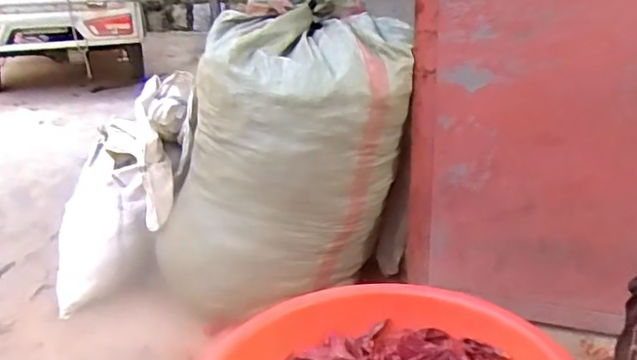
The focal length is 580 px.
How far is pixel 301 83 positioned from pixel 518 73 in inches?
16.74

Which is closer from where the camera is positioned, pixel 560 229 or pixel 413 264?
pixel 560 229

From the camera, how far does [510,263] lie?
1.321 m

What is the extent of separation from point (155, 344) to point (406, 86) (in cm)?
79.5

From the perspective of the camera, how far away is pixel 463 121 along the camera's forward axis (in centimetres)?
120.4

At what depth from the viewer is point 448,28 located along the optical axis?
1149 mm

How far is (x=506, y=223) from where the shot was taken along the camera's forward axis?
1288mm

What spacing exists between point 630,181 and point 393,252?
0.561m

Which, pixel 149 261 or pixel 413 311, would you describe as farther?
pixel 149 261

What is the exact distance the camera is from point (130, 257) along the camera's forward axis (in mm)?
1477

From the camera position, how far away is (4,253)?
1.679m

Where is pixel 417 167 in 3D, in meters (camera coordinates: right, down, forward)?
(0.225, -0.029, 1.314)

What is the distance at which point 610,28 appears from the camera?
1.115 m

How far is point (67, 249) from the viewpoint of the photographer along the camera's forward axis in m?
1.548

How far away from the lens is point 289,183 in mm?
1227

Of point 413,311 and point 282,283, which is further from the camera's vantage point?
point 282,283

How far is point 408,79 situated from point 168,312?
765 mm

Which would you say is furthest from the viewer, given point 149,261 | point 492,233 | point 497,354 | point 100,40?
point 100,40

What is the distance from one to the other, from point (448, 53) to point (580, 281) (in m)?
0.577

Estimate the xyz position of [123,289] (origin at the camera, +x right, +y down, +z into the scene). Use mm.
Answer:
(-477, 267, 1431)

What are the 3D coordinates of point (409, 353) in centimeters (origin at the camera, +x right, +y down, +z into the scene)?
(14.8, 28.2, 94.3)

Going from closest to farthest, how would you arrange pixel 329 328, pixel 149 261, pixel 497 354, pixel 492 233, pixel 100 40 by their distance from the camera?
pixel 497 354 → pixel 329 328 → pixel 492 233 → pixel 149 261 → pixel 100 40

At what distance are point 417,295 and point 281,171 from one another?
374mm
